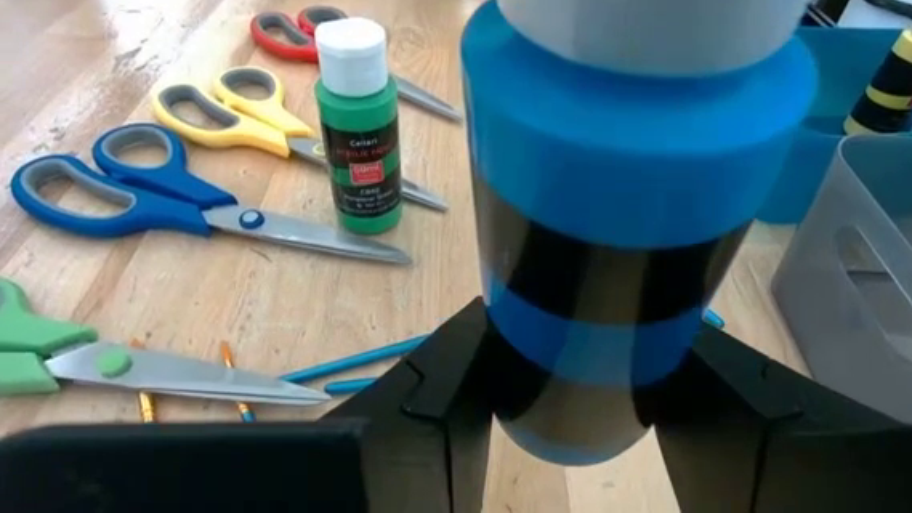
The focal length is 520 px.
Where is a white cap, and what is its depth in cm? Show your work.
Location: (350, 39)
Opposite edges: (348, 18), (355, 96)
Size in pixels = √((355 - 348)² + (96 - 18)²) = 78 px
Physical size ≈ 3.1 cm
Distance = focal length · physical size / size in pixels = 520 · 3.1 / 78 = 20.7 cm
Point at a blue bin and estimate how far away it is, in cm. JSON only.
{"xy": [850, 48], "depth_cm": 36.3}
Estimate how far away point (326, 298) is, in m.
0.231
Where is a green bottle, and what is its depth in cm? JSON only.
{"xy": [358, 93], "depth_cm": 20.7}
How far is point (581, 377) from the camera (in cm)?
7.1
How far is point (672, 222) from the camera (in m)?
0.051
